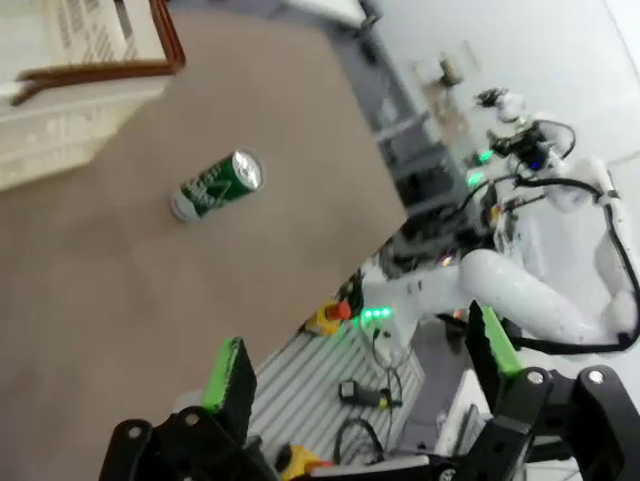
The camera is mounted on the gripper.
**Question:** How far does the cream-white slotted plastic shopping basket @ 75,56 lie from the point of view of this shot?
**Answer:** about 37.7 centimetres

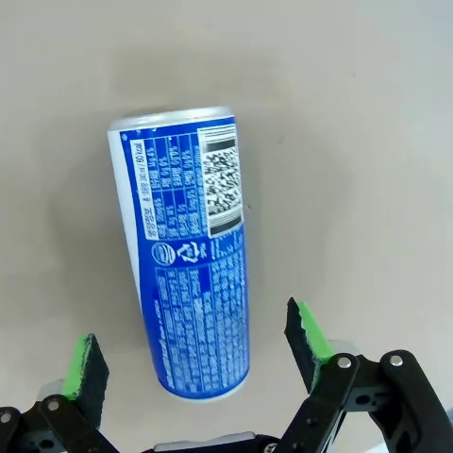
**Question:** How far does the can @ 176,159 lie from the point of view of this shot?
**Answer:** about 11.6 centimetres

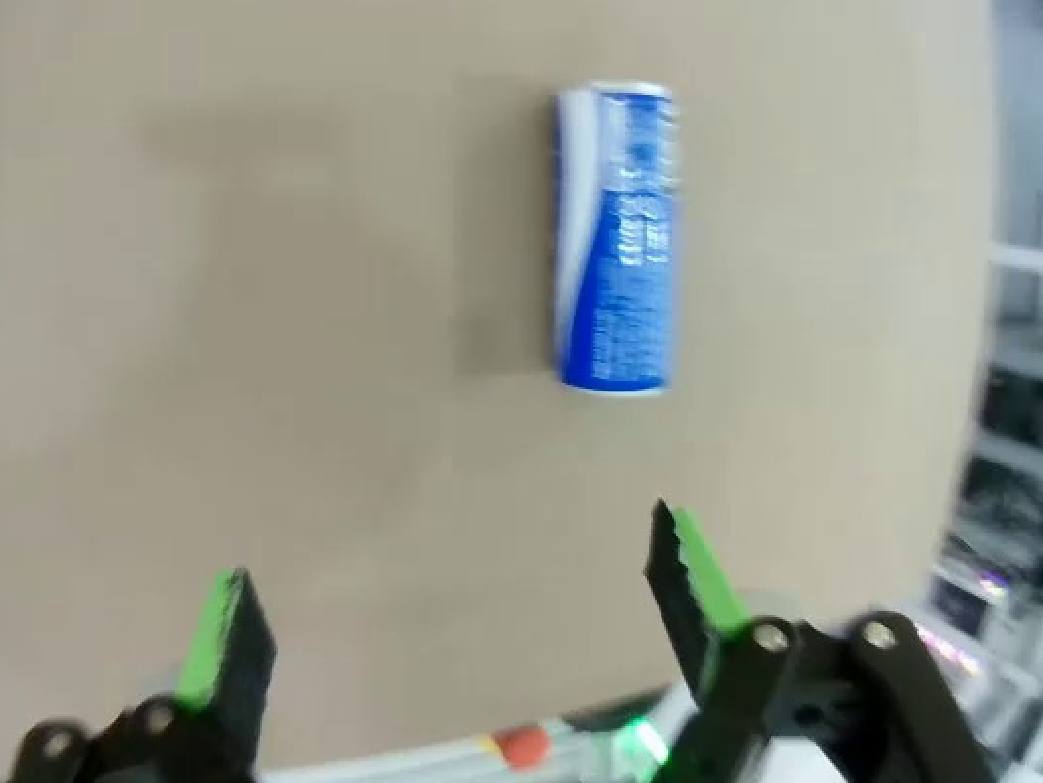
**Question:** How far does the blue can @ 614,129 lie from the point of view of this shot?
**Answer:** about 27.7 centimetres

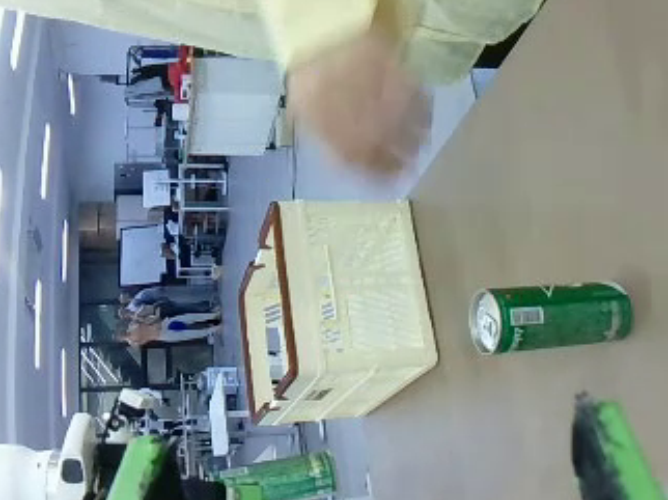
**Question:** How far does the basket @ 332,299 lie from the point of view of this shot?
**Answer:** about 98.3 centimetres

